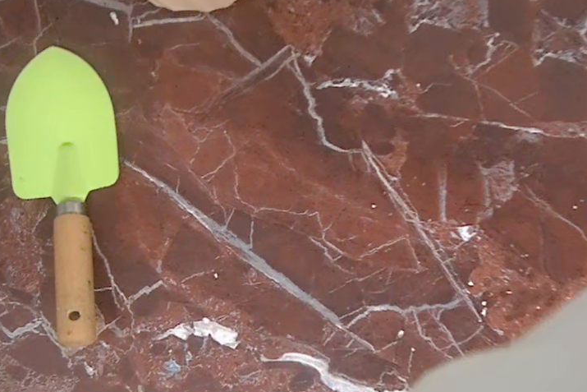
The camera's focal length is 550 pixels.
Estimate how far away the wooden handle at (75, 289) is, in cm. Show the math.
Physical size: about 8.3 cm
Endpoints: (72, 212), (78, 348)
Size in the image = sqrt((78 - 72)^2 + (348 - 212)^2) = 136 px
Depth = focal length * physical size / size in the image = 550 * 8.3 / 136 = 33.6 cm
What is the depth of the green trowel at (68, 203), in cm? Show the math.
Physical size: about 19.3 cm
Endpoints: (53, 47), (82, 347)
Size in the image = sqrt((82 - 53)^2 + (347 - 47)^2) = 301 px
Depth = focal length * physical size / size in the image = 550 * 19.3 / 301 = 35.3 cm
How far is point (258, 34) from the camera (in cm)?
38.6
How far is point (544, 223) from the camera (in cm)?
38.4
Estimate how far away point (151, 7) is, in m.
0.387
